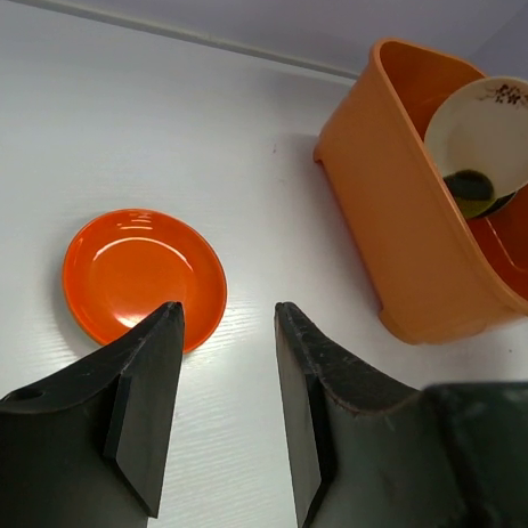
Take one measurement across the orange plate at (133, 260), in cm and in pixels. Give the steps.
Actual span ~ 14.9 cm
Edges: (62, 272), (225, 285)
Span in pixels = sqrt((225 - 62)**2 + (285 - 272)**2) = 164 px
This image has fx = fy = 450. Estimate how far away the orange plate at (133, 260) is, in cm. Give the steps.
Depth = focal length * actual span / span in pixels = 450 * 14.9 / 164 = 40.9 cm
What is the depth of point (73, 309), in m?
0.361
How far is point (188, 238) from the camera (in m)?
0.450
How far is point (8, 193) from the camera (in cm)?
40.9
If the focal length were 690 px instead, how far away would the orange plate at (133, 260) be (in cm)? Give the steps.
Depth = focal length * actual span / span in pixels = 690 * 14.9 / 164 = 62.7 cm
